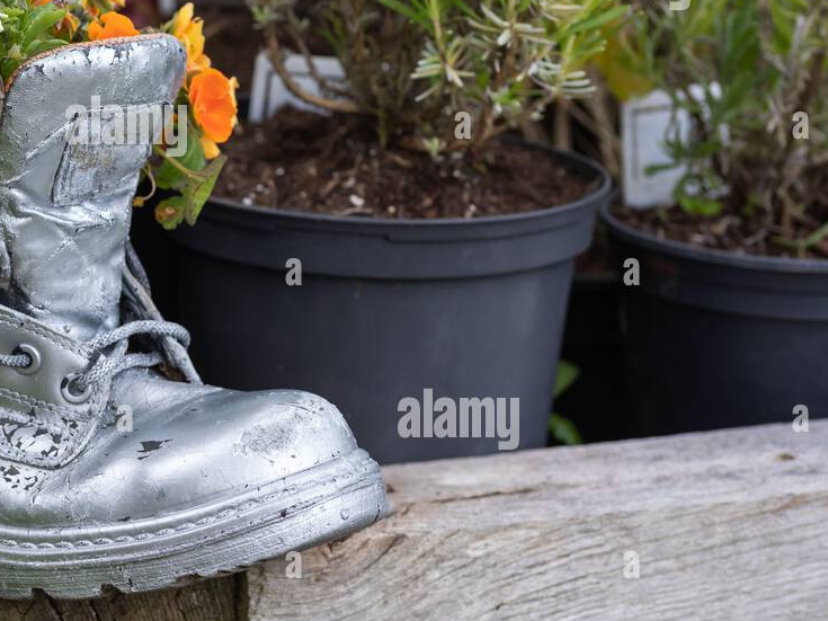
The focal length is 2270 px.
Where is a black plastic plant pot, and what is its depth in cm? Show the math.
Location: (391, 317)
Opposite edges: (178, 296), (561, 329)
Span in the image = sqrt((561 - 178)^2 + (329 - 296)^2) = 384 px
Real span ≈ 18.2 cm
Distance from the camera = focal length * real span / span in the image = 2270 * 18.2 / 384 = 107.6 cm
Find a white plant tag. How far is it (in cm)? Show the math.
Location: (652, 145)
Opposite edges: (638, 209), (664, 91)
Span in the image = sqrt((664 - 638)^2 + (209 - 91)^2) = 121 px
Real span ≈ 6.8 cm
Distance from the camera = focal length * real span / span in the image = 2270 * 6.8 / 121 = 127.6 cm
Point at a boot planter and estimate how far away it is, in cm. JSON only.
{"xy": [5, 375], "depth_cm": 96.2}
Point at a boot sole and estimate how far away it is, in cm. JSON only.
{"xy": [33, 551], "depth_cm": 93.9}
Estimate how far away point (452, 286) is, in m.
1.06
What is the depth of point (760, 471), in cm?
106.9
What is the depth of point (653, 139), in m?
1.30
